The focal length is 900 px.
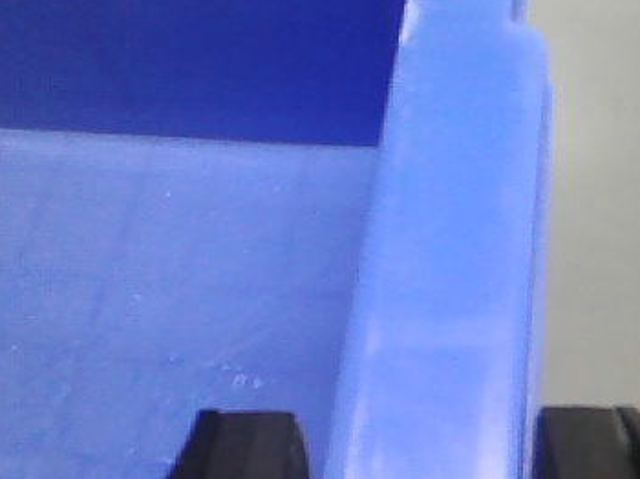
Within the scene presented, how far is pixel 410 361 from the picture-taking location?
0.358 ft

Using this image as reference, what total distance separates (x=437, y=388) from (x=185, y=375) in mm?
191

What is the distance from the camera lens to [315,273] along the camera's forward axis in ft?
0.990

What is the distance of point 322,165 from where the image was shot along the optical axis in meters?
0.325

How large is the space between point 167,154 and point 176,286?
59 millimetres

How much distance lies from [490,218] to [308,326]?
0.188 meters

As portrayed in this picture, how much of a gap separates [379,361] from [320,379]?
0.177 m

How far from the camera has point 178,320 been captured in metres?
0.300

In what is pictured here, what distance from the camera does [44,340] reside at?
12.11 inches

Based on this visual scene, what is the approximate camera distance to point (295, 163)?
32.7cm

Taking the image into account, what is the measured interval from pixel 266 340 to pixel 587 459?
0.653 feet

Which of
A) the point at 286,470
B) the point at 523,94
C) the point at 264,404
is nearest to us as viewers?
the point at 286,470

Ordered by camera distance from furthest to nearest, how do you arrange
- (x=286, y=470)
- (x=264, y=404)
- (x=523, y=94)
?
(x=264, y=404) > (x=523, y=94) > (x=286, y=470)

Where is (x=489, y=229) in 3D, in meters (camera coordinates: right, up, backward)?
(0.021, 0.001, -0.112)

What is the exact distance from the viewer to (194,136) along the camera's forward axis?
0.338 meters

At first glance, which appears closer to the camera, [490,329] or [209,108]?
[490,329]

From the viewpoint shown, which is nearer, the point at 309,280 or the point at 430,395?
the point at 430,395

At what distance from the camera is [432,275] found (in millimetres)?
114

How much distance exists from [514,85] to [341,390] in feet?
0.159

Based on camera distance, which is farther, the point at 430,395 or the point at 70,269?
the point at 70,269

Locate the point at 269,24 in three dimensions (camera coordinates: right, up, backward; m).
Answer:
(-0.015, 0.065, -0.274)

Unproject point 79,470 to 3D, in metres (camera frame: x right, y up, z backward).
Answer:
(-0.072, -0.070, -0.283)

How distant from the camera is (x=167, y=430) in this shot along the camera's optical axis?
11.13 inches
